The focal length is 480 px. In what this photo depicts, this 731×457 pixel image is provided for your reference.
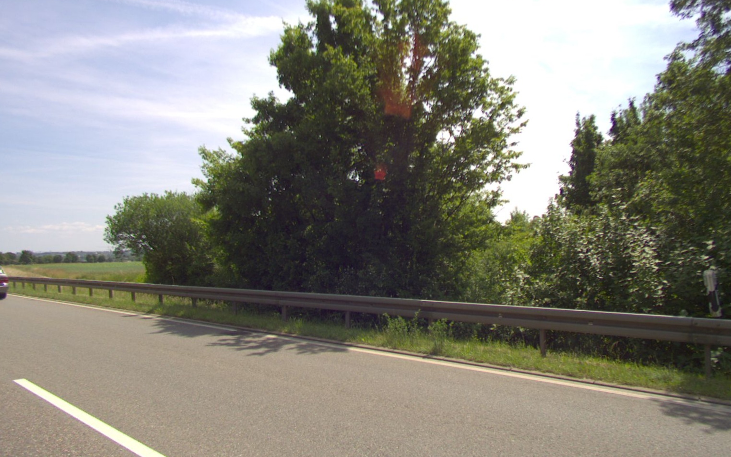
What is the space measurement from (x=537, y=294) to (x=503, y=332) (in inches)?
41.2

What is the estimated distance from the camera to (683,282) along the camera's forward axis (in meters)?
8.01

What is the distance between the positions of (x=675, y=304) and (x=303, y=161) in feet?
30.0

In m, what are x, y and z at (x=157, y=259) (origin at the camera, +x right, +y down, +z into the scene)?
(-16.43, 2.35, 37.24)

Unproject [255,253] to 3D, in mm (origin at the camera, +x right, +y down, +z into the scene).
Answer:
(-3549, 807, 15375)

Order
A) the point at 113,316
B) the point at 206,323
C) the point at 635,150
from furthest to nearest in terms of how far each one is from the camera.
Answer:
1. the point at 635,150
2. the point at 113,316
3. the point at 206,323

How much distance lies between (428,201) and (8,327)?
1079 centimetres

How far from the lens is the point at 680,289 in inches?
311

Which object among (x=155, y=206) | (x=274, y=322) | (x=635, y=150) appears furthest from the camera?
(x=155, y=206)

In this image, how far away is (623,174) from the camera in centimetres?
2304

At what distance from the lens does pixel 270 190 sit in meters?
14.3

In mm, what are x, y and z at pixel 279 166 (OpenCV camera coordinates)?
(-2395, -1681, 13308)

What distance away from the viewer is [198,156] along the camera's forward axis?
14.8m

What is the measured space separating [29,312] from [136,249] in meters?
25.2

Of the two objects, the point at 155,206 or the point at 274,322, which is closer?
the point at 274,322

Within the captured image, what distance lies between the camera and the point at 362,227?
12.5 meters

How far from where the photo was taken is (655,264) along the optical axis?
26.2 ft

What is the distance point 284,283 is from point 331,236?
7.36 feet

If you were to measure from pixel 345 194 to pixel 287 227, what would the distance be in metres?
3.26

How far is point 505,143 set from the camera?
473 inches

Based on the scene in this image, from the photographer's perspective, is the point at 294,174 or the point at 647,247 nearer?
the point at 647,247

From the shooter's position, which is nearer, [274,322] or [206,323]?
[206,323]

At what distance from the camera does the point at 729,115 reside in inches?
325
